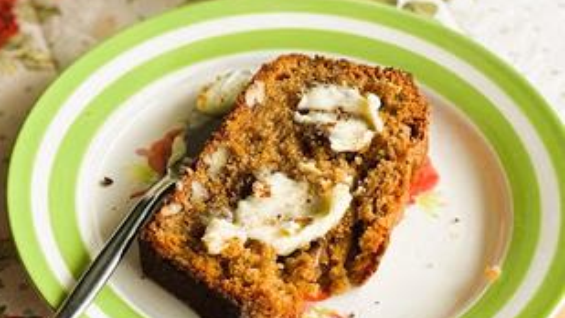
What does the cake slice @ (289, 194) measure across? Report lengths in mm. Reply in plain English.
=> 77 millimetres wide.
